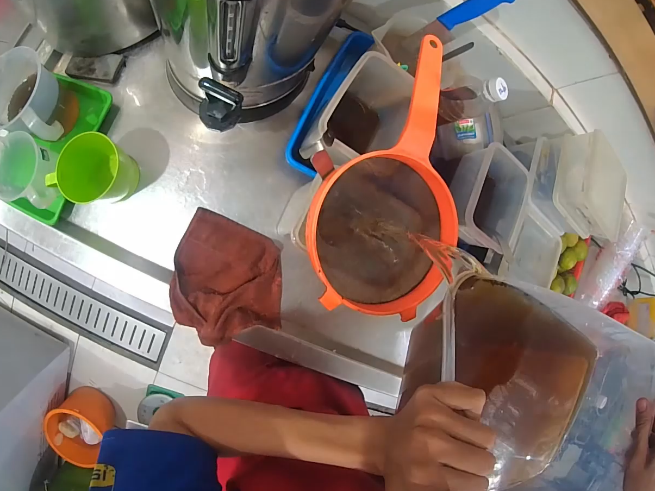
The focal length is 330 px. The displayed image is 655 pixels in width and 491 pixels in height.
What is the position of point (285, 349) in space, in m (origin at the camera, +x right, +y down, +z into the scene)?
(-0.069, 0.172, 0.531)

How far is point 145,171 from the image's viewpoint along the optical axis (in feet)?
1.491

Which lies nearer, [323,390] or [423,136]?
[423,136]

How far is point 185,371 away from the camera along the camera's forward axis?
1371 mm

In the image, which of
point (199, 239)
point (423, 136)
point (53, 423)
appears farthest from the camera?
point (53, 423)

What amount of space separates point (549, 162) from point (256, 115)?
49.7 cm

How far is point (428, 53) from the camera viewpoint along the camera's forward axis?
1.080 ft

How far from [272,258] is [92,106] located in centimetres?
40.6

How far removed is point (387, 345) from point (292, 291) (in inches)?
8.12

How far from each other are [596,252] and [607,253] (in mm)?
35

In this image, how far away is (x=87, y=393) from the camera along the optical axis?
119.2cm

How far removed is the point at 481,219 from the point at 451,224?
176 mm

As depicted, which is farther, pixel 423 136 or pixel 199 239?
pixel 199 239

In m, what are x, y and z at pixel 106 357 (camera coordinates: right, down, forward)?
(-1.027, 0.504, 1.239)

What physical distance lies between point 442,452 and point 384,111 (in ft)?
1.513

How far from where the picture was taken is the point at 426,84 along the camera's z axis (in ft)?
1.076

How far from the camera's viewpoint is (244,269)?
506 millimetres

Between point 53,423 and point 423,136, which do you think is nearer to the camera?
point 423,136

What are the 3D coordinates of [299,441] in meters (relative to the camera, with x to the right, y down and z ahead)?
(-0.022, 0.170, 0.253)

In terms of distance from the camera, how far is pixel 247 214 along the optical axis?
1.670 feet

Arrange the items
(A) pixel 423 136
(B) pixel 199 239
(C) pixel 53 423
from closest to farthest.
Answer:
(A) pixel 423 136 → (B) pixel 199 239 → (C) pixel 53 423

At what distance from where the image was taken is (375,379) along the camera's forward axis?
573 mm

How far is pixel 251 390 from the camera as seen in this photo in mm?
512
